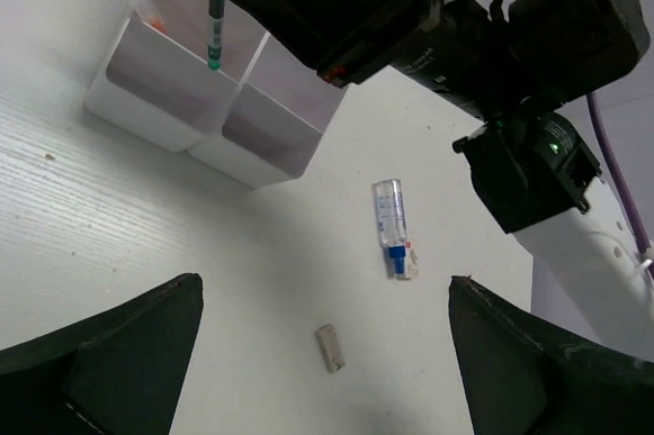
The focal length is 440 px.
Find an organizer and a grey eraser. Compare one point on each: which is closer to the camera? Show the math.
Organizer: pixel (251, 118), depth: about 42.7 cm
Grey eraser: pixel (327, 336), depth: about 51.6 cm
Compare the depths: 42.7 < 51.6
Closer: organizer
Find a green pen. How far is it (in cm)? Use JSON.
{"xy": [216, 8], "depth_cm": 26.9}
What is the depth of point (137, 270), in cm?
39.1
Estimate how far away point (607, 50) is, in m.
0.239
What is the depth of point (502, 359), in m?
0.099
